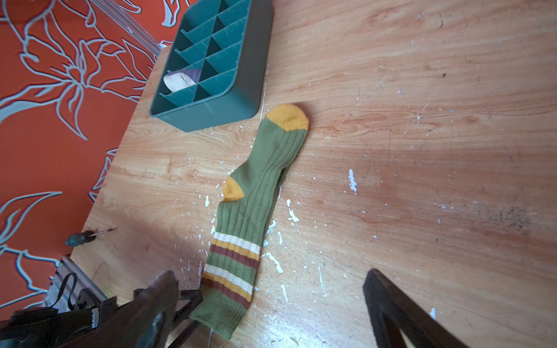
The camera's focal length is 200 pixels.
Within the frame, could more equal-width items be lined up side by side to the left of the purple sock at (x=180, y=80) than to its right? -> No
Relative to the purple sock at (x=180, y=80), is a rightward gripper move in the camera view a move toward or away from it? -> Away from
